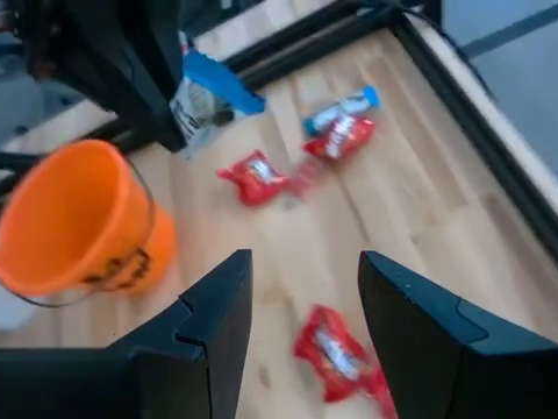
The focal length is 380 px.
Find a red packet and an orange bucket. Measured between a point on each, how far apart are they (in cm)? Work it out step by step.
Red packet: at (257, 179), depth ≈ 44.1 cm
Orange bucket: at (85, 228), depth ≈ 46.5 cm
Difference in the image plane ≈ 22.2 cm
Depth difference = 46.5 − 44.1 = 2.4 cm
Distance = √(difference in the image plane² + depth difference²) = √(22.2² + 2.4²) = 22.3 cm
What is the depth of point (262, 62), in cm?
56.1
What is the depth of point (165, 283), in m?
0.454
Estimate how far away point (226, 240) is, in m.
0.449
